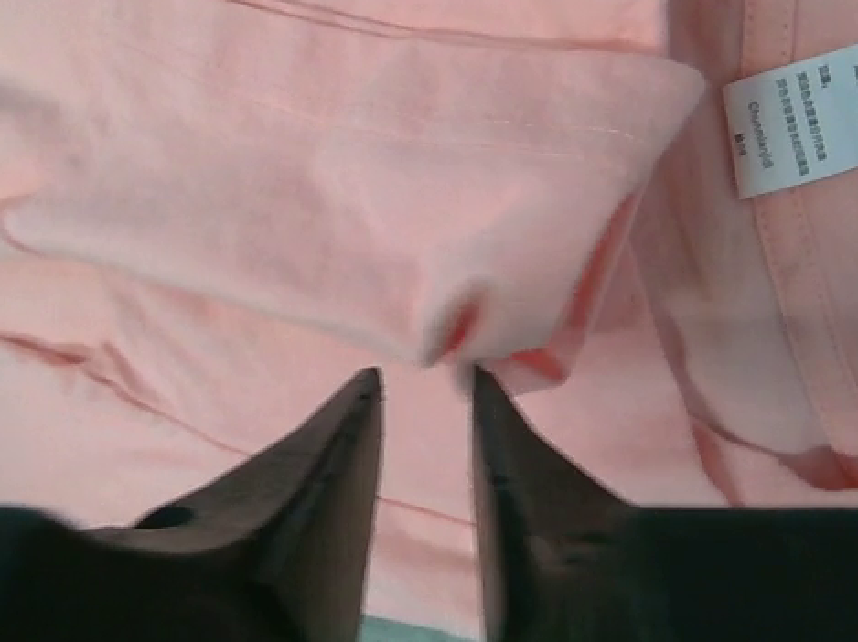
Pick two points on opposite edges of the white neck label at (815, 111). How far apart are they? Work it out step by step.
True size ≈ 2.5 cm
Edges: (801, 62), (834, 174)
Apparent size = √((834 − 801)² + (174 − 62)²) = 117 px
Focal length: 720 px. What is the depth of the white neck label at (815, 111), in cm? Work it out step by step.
Depth = focal length × true size ÷ apparent size = 720 × 2.5 ÷ 117 = 15.4 cm
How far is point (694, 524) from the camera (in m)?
0.034
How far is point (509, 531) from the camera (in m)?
0.074
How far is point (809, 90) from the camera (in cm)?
15.5
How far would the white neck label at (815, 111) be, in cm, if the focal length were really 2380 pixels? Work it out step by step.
Depth = focal length × true size ÷ apparent size = 2380 × 2.5 ÷ 117 = 50.9 cm
